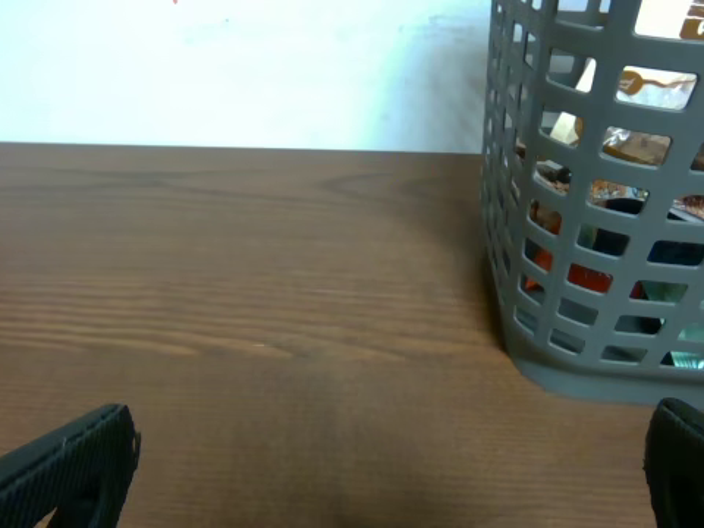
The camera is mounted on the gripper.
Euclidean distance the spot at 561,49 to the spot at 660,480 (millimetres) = 151
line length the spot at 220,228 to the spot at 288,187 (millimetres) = 101
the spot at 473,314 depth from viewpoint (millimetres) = 351
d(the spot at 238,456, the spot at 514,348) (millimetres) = 176
